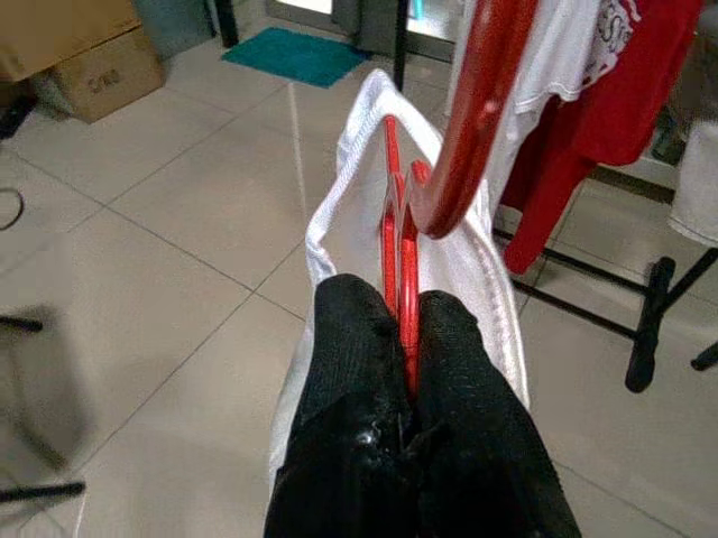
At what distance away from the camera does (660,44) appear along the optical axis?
522 millimetres

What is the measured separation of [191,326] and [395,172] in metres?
0.954

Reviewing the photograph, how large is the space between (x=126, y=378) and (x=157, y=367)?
63 millimetres

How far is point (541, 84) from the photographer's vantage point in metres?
0.630

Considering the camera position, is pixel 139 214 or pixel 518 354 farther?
pixel 139 214

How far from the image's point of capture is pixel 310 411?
63 millimetres

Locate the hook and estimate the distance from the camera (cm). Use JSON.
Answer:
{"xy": [459, 124], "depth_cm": 5.6}

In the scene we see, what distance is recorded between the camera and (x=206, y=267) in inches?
43.00

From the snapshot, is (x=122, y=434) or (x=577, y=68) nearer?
(x=577, y=68)

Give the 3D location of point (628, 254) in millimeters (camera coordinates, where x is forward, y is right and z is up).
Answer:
(1137, 682, 18)

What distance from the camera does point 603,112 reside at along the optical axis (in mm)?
605

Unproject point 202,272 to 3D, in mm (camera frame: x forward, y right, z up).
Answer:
(1079, -373, -26)

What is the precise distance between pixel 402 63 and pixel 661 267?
76.9 centimetres

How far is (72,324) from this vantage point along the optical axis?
39.00 inches

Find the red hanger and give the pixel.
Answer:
(395, 257)

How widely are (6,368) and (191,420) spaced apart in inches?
16.75

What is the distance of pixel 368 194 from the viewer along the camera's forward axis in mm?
145

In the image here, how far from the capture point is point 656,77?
540 mm

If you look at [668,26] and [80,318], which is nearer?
[668,26]
